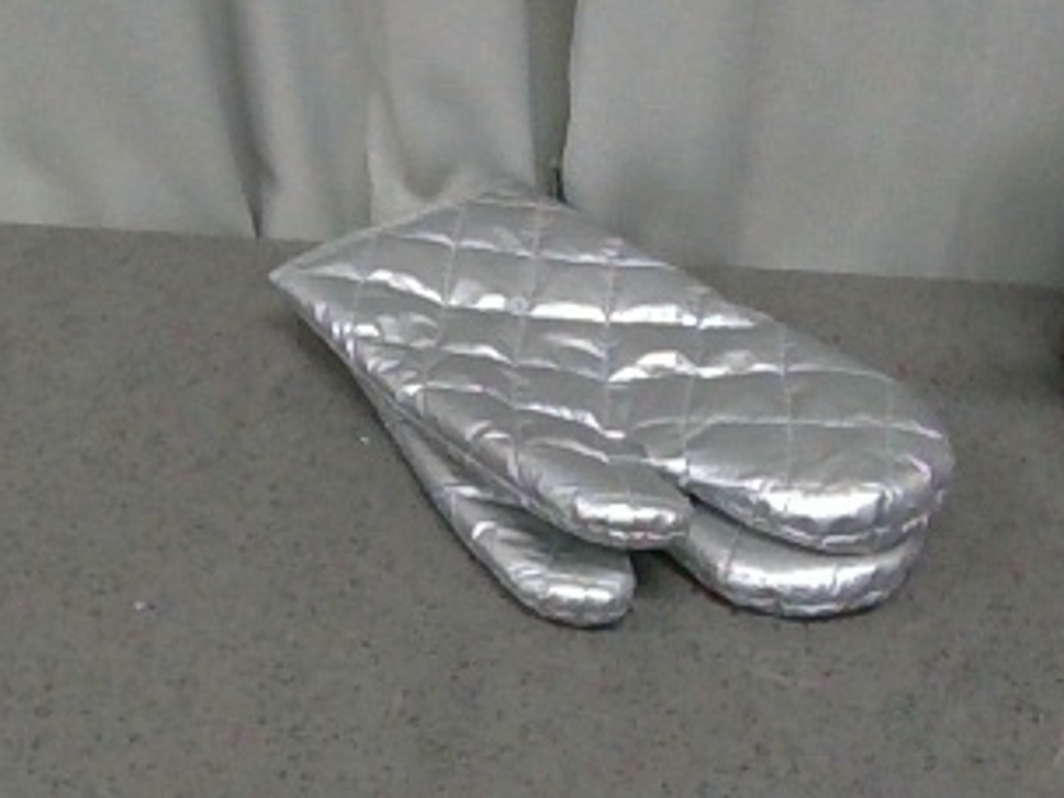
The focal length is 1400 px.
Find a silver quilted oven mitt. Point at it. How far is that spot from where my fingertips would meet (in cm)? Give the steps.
Where the fingertips would meet: pixel (522, 569), depth: about 10.2 cm
Silver quilted oven mitt: pixel (579, 379), depth: about 56.1 cm
Forward = object depth - fingertip depth = 56.1 - 10.2 = 45.9 cm
Right of the fingertips: about 6.9 cm
Down from the fingertips: about 0.7 cm
Total distance = sqrt(forward^2 + right^2 + down^2) = sqrt(45.9^2 + 6.9^2 + 0.7^2) = 46.4 cm
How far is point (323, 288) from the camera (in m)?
0.59
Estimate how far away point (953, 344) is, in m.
0.64
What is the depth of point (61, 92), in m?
0.67
